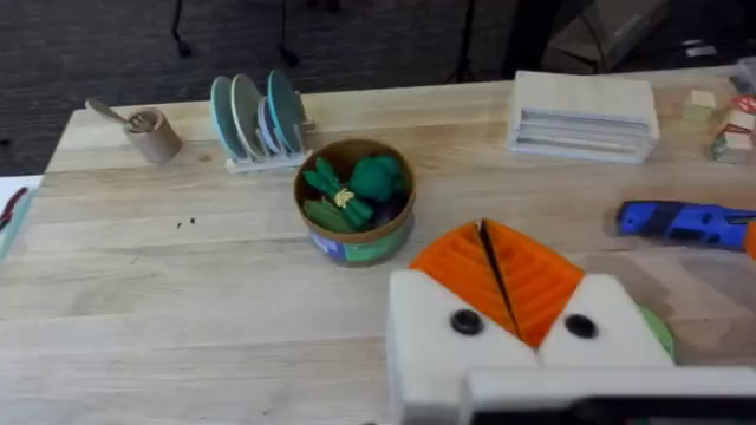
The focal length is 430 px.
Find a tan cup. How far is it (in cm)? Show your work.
Location: (151, 132)
Edge pixels: (137, 147), (168, 122)
Apparent span = sqrt((168 - 137)**2 + (147 - 122)**2) = 40 px
Real span ~ 5.7 cm
Distance = focal length * real span / apparent span = 430 * 5.7 / 40 = 61.3 cm
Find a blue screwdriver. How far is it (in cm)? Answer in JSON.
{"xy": [684, 221], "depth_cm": 50.9}
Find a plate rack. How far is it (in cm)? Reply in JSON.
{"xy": [254, 118], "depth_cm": 58.7}
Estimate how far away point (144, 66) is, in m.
2.17
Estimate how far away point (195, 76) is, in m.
2.10
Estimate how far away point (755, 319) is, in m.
0.48
